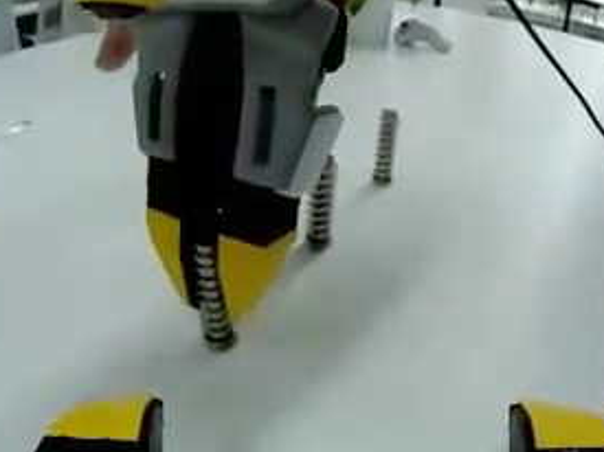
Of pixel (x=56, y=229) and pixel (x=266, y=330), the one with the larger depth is pixel (x=56, y=229).
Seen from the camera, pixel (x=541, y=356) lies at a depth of 202 millimeters.
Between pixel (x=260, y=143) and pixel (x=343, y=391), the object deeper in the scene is pixel (x=343, y=391).
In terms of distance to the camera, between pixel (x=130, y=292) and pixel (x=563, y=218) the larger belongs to pixel (x=563, y=218).
